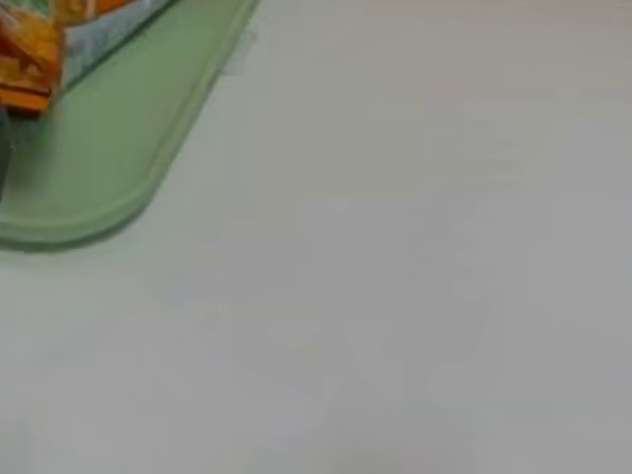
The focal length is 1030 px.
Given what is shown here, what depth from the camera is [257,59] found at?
37.8cm

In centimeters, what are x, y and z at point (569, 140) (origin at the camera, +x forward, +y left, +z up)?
(36.2, -9.0, 3.4)

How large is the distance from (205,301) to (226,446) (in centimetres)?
4.8

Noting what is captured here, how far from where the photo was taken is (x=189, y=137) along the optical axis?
343 mm

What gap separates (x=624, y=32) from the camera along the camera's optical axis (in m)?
0.419

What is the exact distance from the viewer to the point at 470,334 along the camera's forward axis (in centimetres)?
29.2

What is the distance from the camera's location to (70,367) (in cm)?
27.1

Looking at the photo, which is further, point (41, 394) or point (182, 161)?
point (182, 161)

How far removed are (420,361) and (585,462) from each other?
0.050m

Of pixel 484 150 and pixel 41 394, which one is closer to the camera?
pixel 41 394

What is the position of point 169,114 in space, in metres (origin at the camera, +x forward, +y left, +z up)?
(0.345, 0.050, 0.042)

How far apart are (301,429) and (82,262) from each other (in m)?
0.083

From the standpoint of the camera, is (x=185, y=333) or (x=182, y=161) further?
(x=182, y=161)

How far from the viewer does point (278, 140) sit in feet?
1.134

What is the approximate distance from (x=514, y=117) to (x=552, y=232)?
0.059m

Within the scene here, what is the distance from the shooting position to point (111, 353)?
27.5 centimetres

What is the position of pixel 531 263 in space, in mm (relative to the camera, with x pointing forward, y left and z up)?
(315, -66, -8)

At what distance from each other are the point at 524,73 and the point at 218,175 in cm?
13.3

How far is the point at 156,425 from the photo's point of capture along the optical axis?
0.261 metres

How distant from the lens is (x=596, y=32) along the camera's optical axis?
1.366ft
